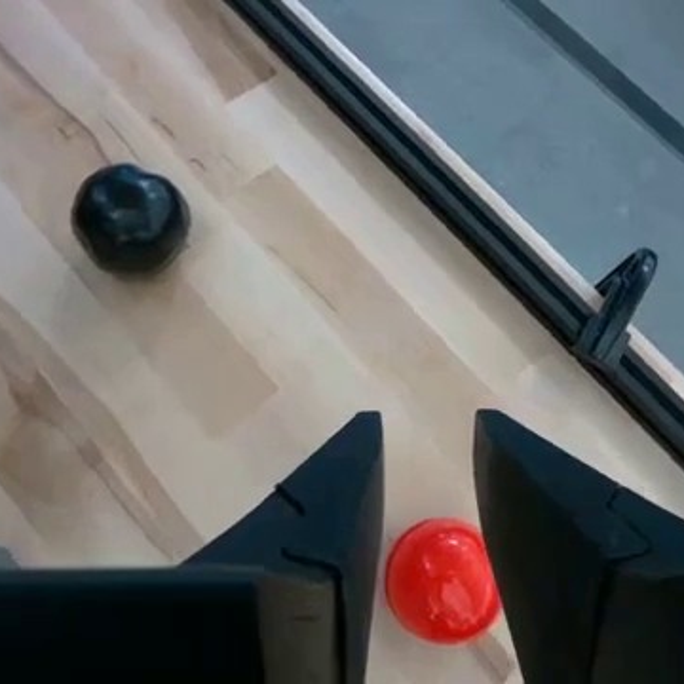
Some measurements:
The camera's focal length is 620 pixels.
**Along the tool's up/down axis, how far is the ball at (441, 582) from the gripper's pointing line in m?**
0.139 meters down relative to the gripper axis.

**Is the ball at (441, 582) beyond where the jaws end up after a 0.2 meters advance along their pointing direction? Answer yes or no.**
no

